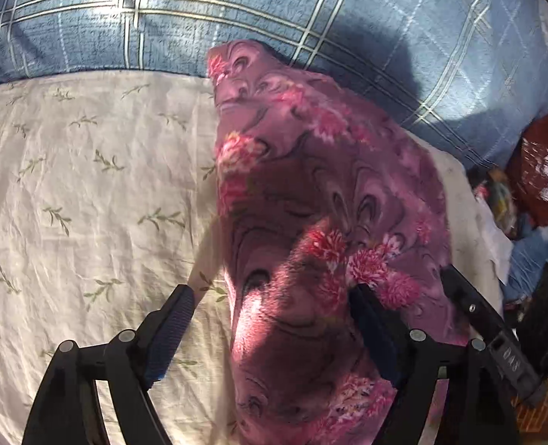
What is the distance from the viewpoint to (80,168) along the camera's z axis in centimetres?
10.9

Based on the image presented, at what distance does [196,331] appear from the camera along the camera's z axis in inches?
4.26

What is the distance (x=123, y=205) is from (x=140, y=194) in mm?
12

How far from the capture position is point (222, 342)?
11.1 centimetres

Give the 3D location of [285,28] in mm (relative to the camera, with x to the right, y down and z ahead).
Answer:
(10, -162, 149)

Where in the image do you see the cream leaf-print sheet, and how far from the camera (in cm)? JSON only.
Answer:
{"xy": [84, 188], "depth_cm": 10.8}

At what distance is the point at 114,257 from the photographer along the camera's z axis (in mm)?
106

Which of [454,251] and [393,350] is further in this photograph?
[454,251]

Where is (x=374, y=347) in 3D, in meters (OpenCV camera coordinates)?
(0.039, 0.048, 0.077)

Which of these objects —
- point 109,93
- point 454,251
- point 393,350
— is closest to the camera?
point 393,350

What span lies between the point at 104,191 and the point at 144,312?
0.073 metres

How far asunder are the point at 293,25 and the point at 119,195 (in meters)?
0.185

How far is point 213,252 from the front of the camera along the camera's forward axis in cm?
12.6

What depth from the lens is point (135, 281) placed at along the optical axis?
4.19 inches

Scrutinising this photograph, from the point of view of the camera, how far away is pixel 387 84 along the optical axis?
7.91 inches

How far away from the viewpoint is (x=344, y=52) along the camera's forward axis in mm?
171

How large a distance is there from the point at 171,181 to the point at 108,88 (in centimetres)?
10.9

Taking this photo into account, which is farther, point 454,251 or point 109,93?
point 454,251
